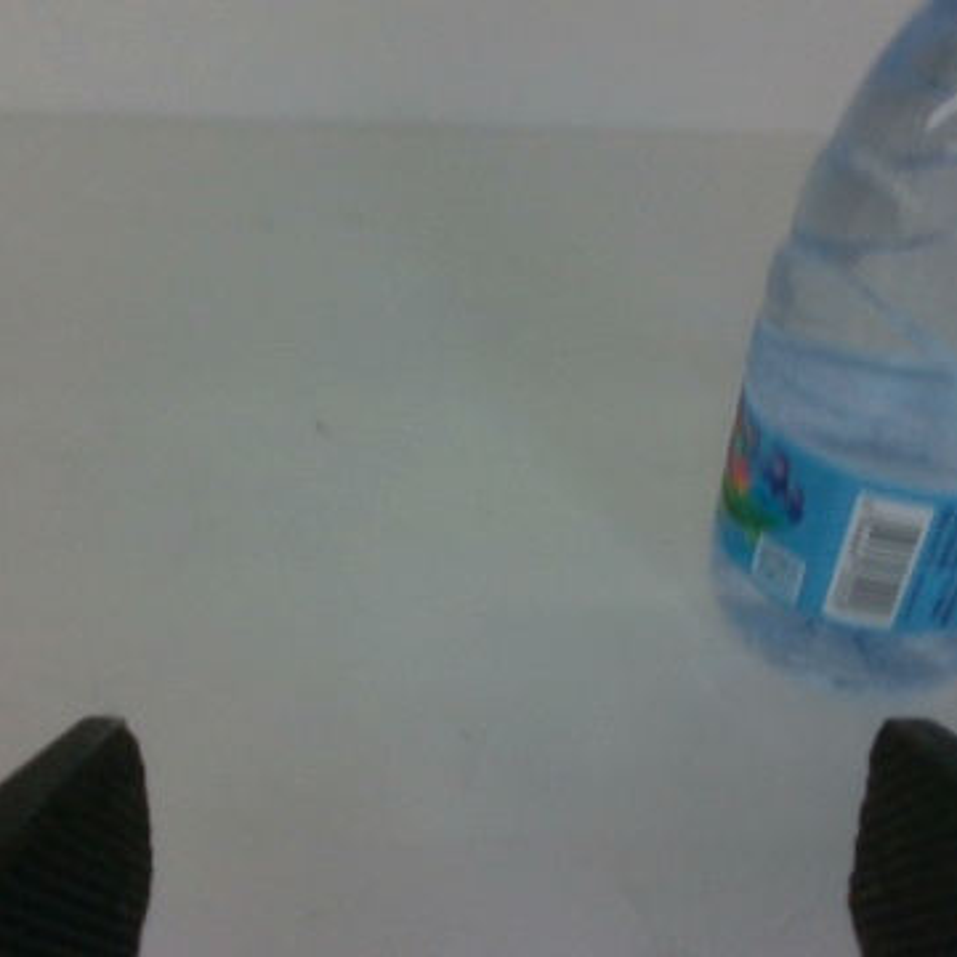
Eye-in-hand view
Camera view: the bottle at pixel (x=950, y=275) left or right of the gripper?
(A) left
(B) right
B
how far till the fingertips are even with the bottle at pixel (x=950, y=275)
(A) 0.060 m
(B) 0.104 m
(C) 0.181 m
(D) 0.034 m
B
